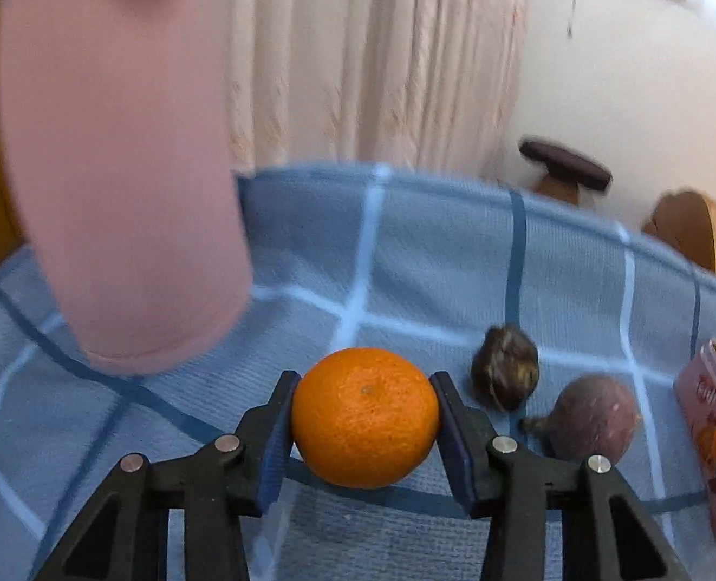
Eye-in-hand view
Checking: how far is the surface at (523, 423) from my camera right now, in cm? 14.6 centimetres
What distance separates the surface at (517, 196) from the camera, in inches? 8.7 inches
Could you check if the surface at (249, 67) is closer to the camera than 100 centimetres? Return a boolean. true
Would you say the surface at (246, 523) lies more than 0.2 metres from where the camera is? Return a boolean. false
